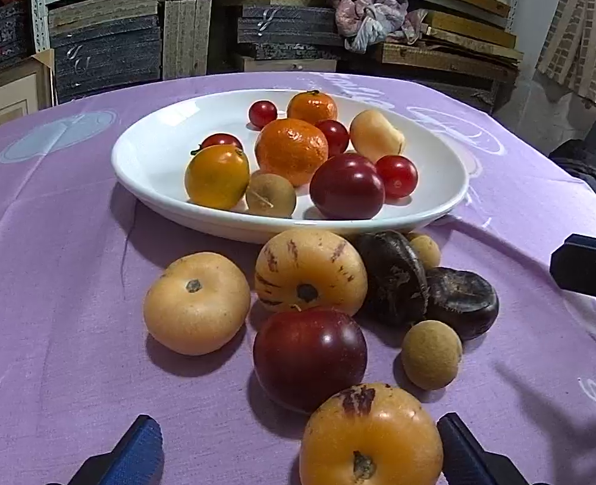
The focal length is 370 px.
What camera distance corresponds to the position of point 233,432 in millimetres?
121

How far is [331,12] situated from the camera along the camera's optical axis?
119.8 centimetres

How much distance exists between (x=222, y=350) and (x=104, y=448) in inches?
2.60

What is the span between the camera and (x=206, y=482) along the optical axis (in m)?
0.104

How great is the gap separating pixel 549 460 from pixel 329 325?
122mm

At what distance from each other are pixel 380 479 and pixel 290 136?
0.644ft

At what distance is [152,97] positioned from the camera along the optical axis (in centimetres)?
48.9

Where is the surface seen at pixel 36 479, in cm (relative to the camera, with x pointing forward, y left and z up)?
(9.2, 10.3, -8.4)

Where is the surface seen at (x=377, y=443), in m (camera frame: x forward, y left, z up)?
(0.090, -0.023, -0.055)

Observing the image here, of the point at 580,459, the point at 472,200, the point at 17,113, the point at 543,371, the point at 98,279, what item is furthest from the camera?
the point at 17,113

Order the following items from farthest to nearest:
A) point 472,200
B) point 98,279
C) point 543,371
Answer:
1. point 472,200
2. point 98,279
3. point 543,371

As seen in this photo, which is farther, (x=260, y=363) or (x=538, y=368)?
(x=538, y=368)

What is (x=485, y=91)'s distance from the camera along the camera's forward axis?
1453 mm

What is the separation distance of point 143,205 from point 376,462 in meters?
0.217

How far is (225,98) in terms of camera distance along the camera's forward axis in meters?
0.345

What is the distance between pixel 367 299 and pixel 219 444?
8.7cm

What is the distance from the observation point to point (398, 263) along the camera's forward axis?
147 millimetres

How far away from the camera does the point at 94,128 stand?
0.386 metres

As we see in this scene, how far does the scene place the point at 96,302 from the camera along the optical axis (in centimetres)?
16.7

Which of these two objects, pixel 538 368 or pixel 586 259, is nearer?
pixel 586 259

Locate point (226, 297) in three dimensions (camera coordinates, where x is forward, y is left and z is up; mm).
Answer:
(140, 28, -21)

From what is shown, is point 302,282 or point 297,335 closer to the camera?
point 297,335

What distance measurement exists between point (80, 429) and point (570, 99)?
5.959 ft
